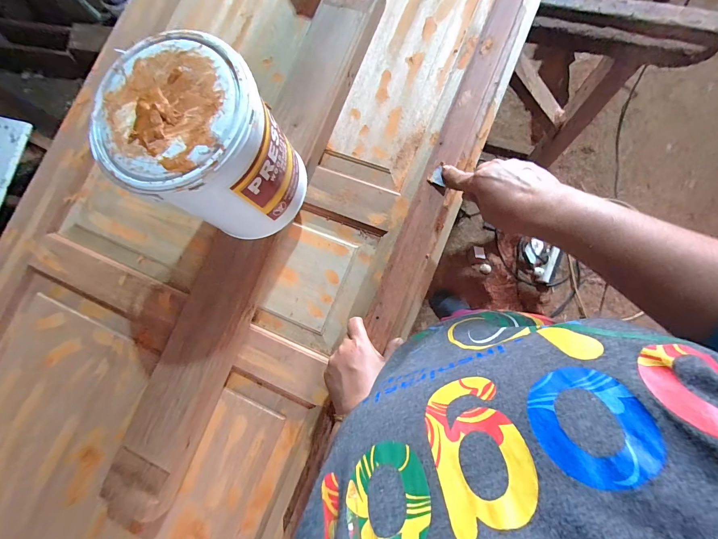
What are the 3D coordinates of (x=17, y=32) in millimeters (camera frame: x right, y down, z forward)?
(-1679, -1167, 1580)

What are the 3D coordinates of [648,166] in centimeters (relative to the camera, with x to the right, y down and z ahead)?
(107.8, -38.5, 119.6)

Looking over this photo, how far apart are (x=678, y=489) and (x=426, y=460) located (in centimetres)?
11.4

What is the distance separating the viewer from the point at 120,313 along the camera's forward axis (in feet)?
1.89

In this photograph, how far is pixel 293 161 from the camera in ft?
1.54

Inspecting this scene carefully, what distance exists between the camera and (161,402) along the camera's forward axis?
0.48 m

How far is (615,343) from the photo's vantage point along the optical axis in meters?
0.20

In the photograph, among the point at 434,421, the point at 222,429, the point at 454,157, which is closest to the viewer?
the point at 434,421

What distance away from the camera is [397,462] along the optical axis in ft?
0.67

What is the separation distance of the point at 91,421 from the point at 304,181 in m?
0.54

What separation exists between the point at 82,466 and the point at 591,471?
0.72 meters

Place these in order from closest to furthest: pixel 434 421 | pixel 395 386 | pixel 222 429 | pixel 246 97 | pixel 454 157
pixel 434 421
pixel 395 386
pixel 246 97
pixel 454 157
pixel 222 429

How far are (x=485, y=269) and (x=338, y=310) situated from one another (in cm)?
86.3

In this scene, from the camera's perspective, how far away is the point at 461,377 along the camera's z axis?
231 millimetres

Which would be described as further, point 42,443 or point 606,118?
point 606,118

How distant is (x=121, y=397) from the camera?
553 millimetres

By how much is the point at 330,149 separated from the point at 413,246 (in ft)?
0.91

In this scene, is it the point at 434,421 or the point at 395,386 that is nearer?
the point at 434,421

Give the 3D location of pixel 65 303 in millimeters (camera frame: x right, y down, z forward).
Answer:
(-545, 63, 596)

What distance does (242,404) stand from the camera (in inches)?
20.69

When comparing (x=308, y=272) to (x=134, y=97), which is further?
(x=308, y=272)

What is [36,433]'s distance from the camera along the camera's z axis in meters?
0.55

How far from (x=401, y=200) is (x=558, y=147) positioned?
1.925 feet
